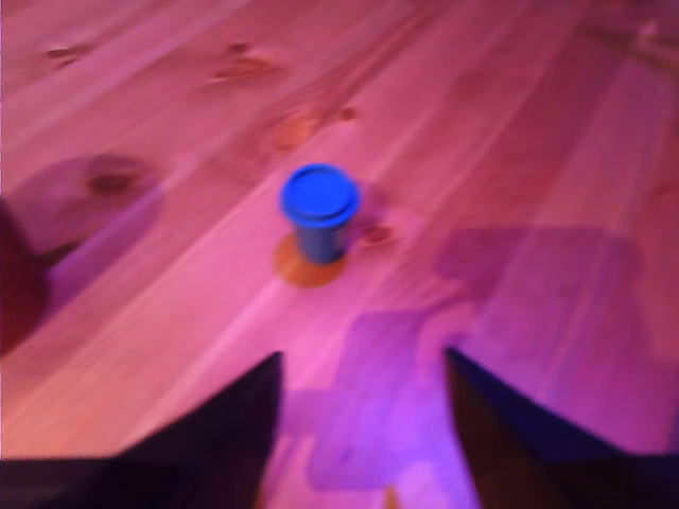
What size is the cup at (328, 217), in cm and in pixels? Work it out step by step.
Physical span ≈ 4.7 cm
Edge pixels: (307, 166), (344, 254)
Apparent span = √((344 - 307)² + (254 - 166)²) = 95 px
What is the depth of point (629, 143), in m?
0.295
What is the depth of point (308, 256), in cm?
23.6
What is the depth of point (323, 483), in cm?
18.0
